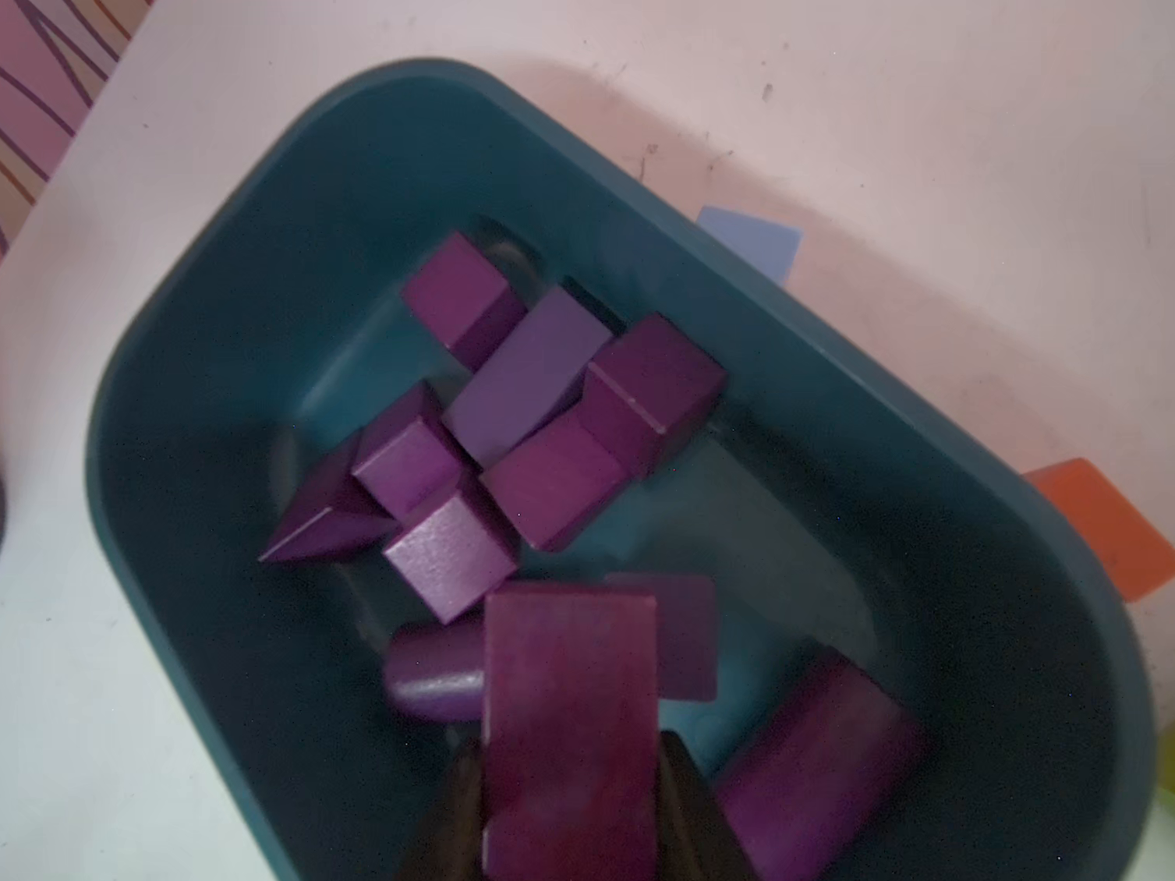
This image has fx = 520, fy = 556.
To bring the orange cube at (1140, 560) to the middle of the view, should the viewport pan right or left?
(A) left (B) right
B

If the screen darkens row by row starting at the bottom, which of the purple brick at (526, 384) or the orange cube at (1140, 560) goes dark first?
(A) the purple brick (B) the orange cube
B

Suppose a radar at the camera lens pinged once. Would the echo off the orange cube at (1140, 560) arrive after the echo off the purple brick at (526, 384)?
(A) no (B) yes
A

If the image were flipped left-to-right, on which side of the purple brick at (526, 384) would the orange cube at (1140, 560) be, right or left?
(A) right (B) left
B

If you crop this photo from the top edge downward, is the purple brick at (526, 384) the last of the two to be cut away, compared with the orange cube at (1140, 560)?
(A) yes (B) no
B

